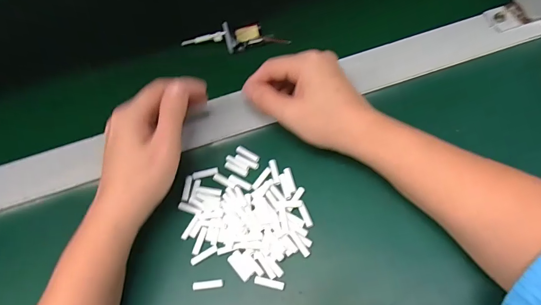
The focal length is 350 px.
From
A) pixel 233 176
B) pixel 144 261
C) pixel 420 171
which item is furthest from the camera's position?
pixel 233 176

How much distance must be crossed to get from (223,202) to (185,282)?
7.0 cm

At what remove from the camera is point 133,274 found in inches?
10.95

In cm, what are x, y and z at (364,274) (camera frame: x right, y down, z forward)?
(7.1, 9.3, 27.0)

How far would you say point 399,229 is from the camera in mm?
278

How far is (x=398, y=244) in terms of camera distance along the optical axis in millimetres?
274

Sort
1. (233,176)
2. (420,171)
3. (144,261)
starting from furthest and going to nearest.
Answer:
(233,176)
(144,261)
(420,171)

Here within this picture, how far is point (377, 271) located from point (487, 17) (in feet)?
0.931

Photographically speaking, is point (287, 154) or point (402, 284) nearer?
point (402, 284)

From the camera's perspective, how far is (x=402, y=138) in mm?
259

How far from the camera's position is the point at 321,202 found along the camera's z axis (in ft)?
0.963

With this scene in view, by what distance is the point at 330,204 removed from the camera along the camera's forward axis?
0.958 feet

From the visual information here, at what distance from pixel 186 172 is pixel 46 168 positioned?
0.256 metres

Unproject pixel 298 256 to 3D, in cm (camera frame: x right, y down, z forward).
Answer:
(2.2, 8.1, 27.6)

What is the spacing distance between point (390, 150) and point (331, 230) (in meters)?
0.079

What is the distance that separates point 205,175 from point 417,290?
0.638 ft

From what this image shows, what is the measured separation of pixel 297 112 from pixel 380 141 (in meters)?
0.069

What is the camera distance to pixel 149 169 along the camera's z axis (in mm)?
256

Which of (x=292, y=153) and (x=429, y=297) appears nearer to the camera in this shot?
(x=429, y=297)

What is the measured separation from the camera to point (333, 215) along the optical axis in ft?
0.946

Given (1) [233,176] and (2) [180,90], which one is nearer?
(2) [180,90]

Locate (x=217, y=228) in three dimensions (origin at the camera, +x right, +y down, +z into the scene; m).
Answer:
(-0.044, 0.063, 0.293)

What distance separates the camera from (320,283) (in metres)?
0.268
